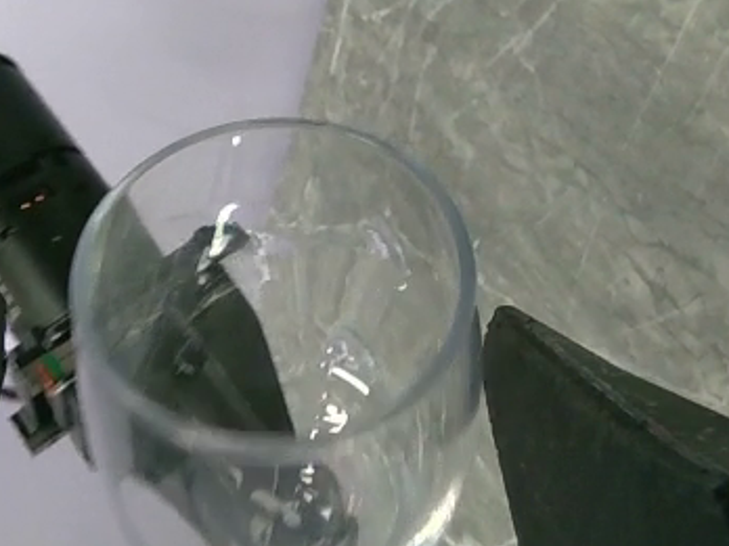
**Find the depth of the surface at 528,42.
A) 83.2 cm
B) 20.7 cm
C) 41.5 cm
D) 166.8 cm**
C

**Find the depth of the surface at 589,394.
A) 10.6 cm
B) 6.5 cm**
A

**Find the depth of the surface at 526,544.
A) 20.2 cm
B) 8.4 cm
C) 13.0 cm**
C

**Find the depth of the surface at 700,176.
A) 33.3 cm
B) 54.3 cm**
A

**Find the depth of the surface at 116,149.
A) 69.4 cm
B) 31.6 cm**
A

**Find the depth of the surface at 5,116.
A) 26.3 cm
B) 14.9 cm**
A

